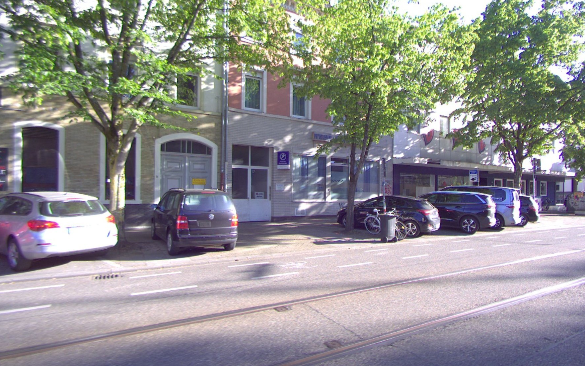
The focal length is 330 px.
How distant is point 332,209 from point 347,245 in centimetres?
801

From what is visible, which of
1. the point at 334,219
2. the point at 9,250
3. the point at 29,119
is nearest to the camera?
the point at 9,250

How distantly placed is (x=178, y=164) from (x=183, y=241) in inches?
276

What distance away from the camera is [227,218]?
8399mm

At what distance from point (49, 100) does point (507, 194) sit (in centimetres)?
1875

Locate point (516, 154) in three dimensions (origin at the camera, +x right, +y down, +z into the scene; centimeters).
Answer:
(1279, -157, 1848)

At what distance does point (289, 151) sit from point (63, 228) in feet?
36.9

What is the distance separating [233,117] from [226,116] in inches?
12.1

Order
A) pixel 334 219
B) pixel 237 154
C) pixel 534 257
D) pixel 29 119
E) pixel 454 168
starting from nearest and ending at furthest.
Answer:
1. pixel 534 257
2. pixel 29 119
3. pixel 334 219
4. pixel 237 154
5. pixel 454 168

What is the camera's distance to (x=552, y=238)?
1094 cm

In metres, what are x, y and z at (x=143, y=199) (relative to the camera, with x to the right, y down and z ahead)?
(-6.01, 0.64, 13.26)

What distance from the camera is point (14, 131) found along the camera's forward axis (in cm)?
1131

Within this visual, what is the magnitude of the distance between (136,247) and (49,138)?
6283 mm

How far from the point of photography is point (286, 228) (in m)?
13.2

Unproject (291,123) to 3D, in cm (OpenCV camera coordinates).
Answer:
(-4, -291, 1672)

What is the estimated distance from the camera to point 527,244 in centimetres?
973

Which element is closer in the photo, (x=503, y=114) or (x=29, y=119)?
(x=29, y=119)

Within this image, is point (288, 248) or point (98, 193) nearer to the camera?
point (288, 248)

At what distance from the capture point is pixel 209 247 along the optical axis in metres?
9.24

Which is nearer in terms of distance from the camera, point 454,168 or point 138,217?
point 138,217

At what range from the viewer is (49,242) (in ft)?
21.1

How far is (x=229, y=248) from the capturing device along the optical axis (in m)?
8.97

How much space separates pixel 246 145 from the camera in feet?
55.4
